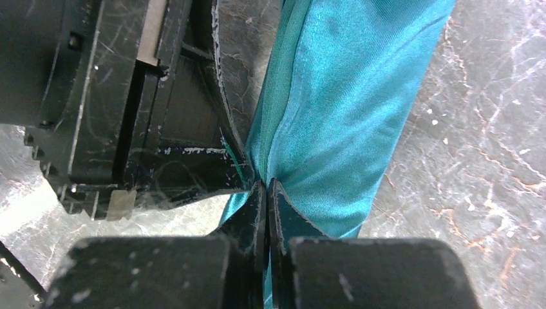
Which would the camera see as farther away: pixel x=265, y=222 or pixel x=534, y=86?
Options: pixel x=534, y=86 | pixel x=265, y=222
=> pixel x=534, y=86
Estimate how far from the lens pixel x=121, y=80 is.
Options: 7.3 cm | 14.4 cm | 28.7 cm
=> 7.3 cm
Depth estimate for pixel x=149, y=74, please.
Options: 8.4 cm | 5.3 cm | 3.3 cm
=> 8.4 cm
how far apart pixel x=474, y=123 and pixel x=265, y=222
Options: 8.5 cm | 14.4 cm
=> 14.4 cm
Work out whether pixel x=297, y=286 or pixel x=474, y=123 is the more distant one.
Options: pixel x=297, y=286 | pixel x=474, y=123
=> pixel x=474, y=123
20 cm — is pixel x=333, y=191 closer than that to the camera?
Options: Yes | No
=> Yes
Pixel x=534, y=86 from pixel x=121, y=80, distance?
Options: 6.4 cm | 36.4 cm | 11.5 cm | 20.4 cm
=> 20.4 cm
